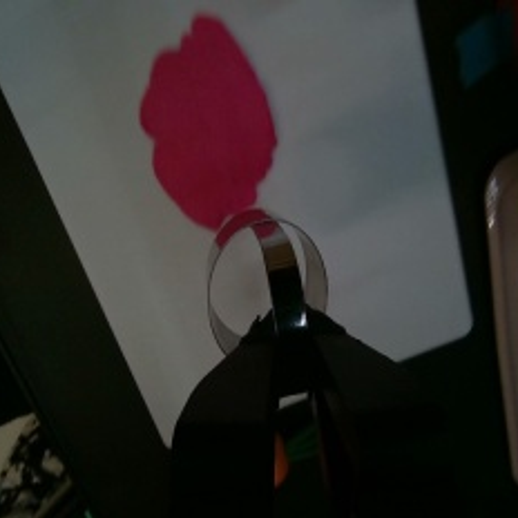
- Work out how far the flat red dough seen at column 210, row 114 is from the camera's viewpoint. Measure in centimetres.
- 23.9cm
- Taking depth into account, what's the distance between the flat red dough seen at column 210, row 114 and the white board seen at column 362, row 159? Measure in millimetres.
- 107mm
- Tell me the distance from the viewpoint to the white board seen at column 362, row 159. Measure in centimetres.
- 24.0cm
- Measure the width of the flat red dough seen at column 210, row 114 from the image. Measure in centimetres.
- 8.3cm
